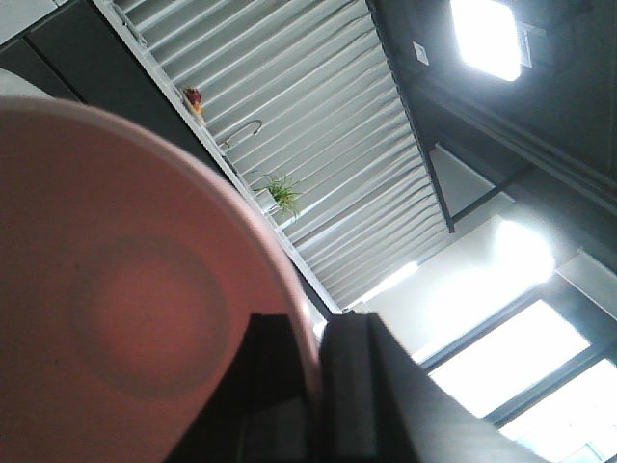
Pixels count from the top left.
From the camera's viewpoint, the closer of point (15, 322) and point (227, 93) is point (15, 322).
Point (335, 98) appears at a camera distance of 444.5 cm.
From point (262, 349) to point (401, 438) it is 3.8 cm.
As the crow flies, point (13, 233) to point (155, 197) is 4.6 cm.
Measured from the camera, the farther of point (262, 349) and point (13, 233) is point (13, 233).
